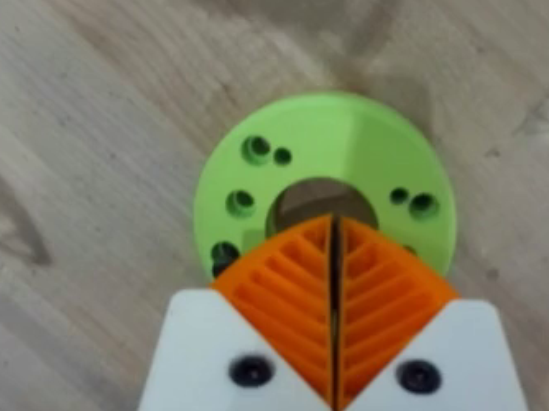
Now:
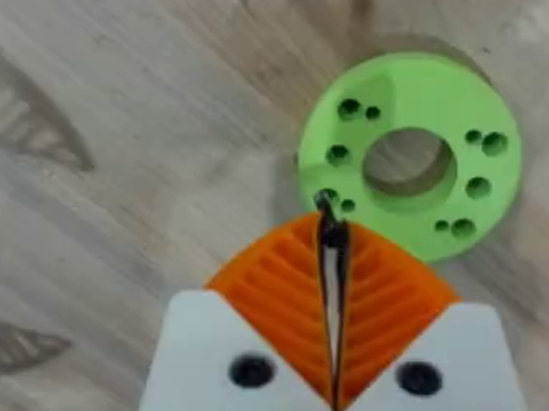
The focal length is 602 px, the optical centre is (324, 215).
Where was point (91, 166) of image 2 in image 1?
[46, 260]
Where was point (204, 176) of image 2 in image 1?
[172, 278]
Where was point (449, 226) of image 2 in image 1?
hidden
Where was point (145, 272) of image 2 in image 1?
[99, 383]
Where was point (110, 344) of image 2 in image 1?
out of view
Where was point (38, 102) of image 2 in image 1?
out of view
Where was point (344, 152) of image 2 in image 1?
moved
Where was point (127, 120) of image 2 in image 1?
[89, 211]
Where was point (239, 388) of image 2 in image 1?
on the gripper
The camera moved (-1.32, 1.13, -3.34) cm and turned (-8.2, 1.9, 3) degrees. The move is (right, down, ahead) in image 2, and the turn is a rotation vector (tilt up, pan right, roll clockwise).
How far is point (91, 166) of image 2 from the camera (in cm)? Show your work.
Match in image 1: (46, 260)
Lens distortion: small
With the camera's turn undone = (46, 260) rotated by (8.2, -1.9, -3) degrees = (23, 189)
Disparity in x = 23 − 91 = -68 px
Pixels from centre = 23 − 324 = -301 px
Depth = (focal length × move right − pixels from centre × move ahead) ÷ disparity = (602 × (-1.32) − (-301) × (-3.34)) ÷ (-68) = (-794.64 − 1005.34) ÷ (-68) = -1799.98 ÷ (-68) = 26.5 cm
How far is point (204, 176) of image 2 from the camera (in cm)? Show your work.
Match in image 1: (172, 278)
Lens distortion: small
With the camera's turn undone = (172, 278) rotated by (8.2, -1.9, -3) degrees = (153, 200)
Disparity in x = 153 − 204 = -51 px
Pixels from centre = 153 − 324 = -171 px
Depth = (focal length × move right − pixels from centre × move ahead) ÷ disparity = (602 × (-1.32) − (-171) × (-3.34)) ÷ (-51) = (-794.64 − 571.14) ÷ (-51) = -1365.78 ÷ (-51) = 26.8 cm
